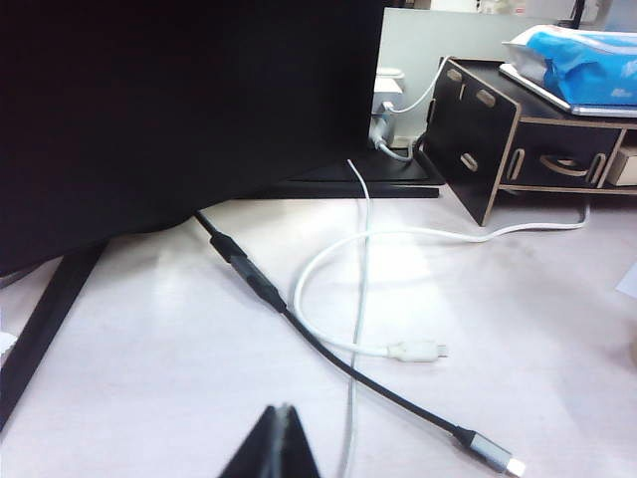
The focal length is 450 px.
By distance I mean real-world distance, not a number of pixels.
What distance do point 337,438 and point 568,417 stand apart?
0.452 feet

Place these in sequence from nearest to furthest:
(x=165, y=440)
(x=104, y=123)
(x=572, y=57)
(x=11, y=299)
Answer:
(x=165, y=440), (x=104, y=123), (x=11, y=299), (x=572, y=57)

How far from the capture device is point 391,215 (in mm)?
457

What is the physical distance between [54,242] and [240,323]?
12.9 cm

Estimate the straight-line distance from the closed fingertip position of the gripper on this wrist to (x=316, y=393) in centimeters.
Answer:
18.2

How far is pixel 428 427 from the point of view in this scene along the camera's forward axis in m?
0.255

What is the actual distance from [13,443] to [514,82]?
520 mm

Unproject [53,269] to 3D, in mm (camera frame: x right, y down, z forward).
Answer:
(-206, 22, 342)

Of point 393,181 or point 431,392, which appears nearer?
point 431,392

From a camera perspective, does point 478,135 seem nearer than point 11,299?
No

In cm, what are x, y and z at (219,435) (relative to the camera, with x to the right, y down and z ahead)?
(-5.7, 10.4, 24.2)

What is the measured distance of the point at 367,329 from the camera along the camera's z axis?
317mm

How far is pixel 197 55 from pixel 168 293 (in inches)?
6.58

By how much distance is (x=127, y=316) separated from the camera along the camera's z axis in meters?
0.311

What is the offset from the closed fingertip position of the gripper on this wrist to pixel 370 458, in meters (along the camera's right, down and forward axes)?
(0.032, 0.076, 0.142)

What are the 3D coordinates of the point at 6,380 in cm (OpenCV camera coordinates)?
(-18.0, 7.9, 25.3)

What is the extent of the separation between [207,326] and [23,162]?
5.72 inches

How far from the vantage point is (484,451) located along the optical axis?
237 millimetres

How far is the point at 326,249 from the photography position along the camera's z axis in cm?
39.1

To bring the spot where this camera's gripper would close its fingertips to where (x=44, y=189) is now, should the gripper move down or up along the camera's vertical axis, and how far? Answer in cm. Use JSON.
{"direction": "up", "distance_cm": 6.8}

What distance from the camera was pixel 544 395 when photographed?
27.9 cm

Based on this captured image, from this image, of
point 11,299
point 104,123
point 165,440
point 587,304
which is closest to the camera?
point 165,440

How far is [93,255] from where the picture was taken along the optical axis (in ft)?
1.176

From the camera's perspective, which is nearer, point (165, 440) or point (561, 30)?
point (165, 440)

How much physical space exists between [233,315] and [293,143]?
157mm

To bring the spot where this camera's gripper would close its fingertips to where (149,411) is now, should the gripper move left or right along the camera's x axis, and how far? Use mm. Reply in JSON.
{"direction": "left", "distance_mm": 89}

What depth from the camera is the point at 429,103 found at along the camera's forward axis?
0.602 metres
